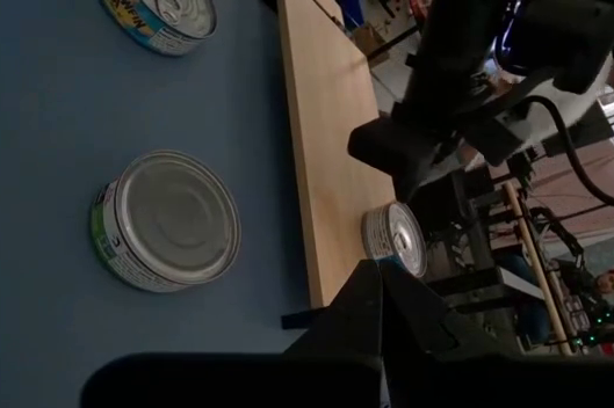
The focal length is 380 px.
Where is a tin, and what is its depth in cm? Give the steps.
Pixel: (168, 24)
Endpoints: (123, 27), (215, 27)
Size in the image = 215 − 123 = 92 px
True size ≈ 7.0 cm
Depth = focal length × true size ÷ size in the image = 380 × 7.0 ÷ 92 = 28.9 cm
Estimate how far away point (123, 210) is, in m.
0.199
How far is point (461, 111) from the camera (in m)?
0.313
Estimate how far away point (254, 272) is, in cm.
30.8
